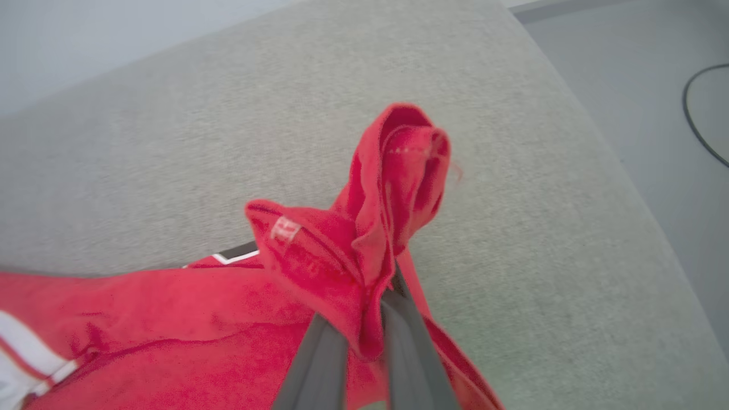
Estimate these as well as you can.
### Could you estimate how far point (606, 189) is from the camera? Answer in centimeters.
17.4

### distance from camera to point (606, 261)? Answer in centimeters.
15.8

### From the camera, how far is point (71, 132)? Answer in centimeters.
25.8

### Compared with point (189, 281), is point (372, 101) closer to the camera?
no

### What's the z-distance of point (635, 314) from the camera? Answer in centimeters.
14.5

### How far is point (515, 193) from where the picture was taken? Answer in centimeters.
18.0

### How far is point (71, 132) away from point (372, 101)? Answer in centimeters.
28.6

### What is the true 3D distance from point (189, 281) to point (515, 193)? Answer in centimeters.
20.6

